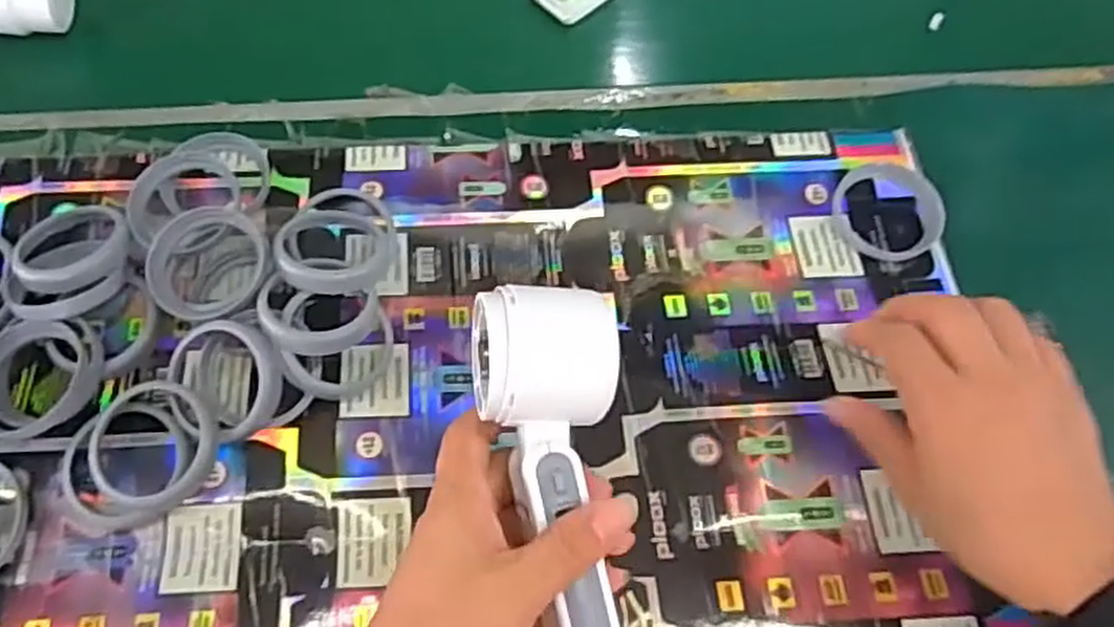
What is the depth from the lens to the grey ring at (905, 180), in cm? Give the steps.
Edge pixels: (831, 213), (946, 213)
Physical size parallel to the image plane ≈ 6.6 cm
Apparent size = 946 − 831 = 115 px
Focal length ≈ 810 px
Distance = focal length × physical size ÷ apparent size = 810 × 6.6 ÷ 115 = 46.5 cm
